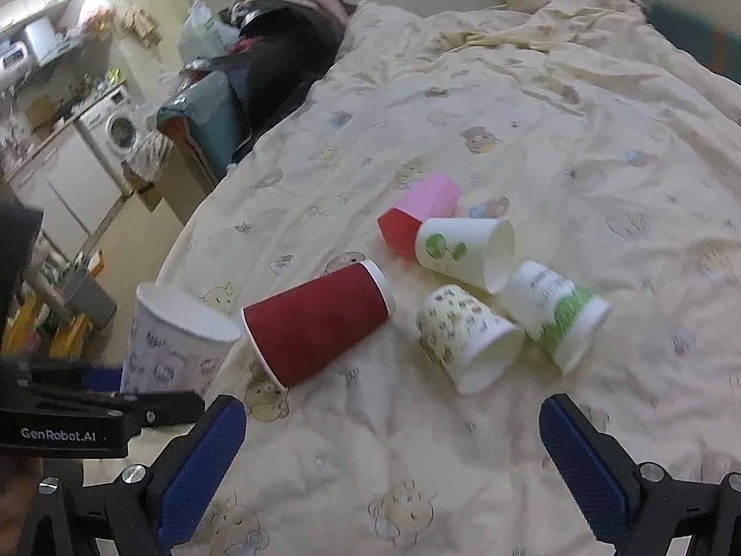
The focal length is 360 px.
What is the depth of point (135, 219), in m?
1.858
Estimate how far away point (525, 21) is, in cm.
85.6
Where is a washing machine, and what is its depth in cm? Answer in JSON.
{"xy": [111, 126], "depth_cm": 184.9}
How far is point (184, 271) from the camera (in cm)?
41.0
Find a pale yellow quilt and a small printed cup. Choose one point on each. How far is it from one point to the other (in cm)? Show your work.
Pale yellow quilt: at (382, 514), depth: about 23.1 cm
Small printed cup: at (475, 344), depth: about 25.1 cm
Offset in the image plane: about 14.4 cm
Depth offset = 25.1 - 23.1 = 2.0 cm
Distance = sqrt(offset in the image plane^2 + depth offset^2) = sqrt(14.4^2 + 2.0^2) = 14.5 cm
